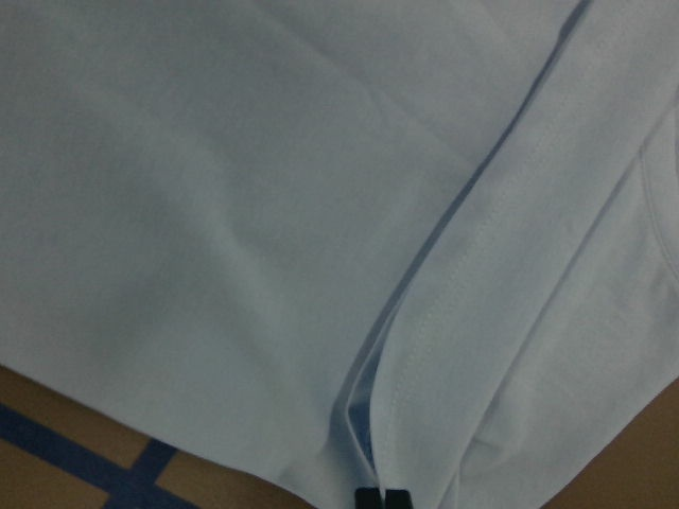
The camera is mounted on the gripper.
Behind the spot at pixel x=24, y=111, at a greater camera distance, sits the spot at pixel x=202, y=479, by 0.026 m.
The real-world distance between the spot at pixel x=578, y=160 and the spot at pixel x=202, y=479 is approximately 0.189 m.
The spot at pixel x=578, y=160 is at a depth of 0.197 m.
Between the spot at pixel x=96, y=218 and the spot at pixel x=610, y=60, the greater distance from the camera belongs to the spot at pixel x=610, y=60.
